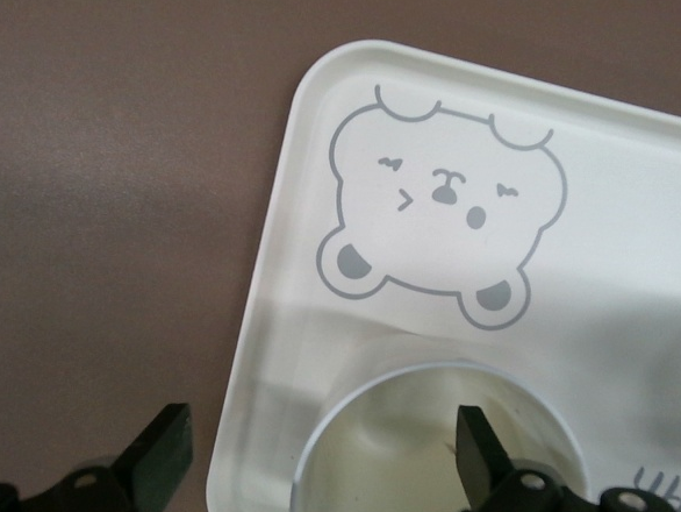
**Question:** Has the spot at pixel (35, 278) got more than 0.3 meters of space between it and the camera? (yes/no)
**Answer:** No.

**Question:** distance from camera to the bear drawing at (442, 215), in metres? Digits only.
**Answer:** 0.19

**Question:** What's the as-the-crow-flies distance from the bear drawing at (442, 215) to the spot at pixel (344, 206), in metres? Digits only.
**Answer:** 0.04

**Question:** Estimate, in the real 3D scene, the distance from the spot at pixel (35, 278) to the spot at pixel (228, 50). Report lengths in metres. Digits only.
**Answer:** 0.13

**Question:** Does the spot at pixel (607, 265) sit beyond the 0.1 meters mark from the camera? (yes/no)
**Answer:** Yes.

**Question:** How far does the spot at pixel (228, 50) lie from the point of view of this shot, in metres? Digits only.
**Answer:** 0.19

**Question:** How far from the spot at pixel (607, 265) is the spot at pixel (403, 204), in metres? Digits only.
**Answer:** 0.09

